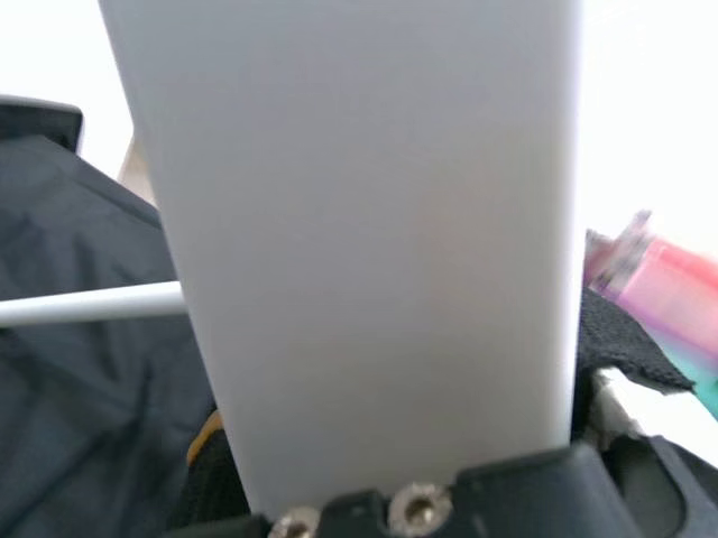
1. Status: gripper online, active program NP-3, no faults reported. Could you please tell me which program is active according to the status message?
Program NP-3.
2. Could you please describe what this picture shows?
A smooth, pale grey panel fills the middle of a close-up view, with dark fabric and a thin white rod on the left, colourful blurred items on the right, and black parts with metal screws along the bottom edge.
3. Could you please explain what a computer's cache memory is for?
Cache memory keeps frequently used data close to the processor so that it can be reached more quickly.
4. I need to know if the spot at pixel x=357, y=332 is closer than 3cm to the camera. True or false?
false
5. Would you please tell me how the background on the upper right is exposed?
Very bright and overexposed.
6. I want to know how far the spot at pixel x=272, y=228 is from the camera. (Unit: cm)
5.9
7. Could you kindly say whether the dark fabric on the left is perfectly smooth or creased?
The dark fabric is creased.
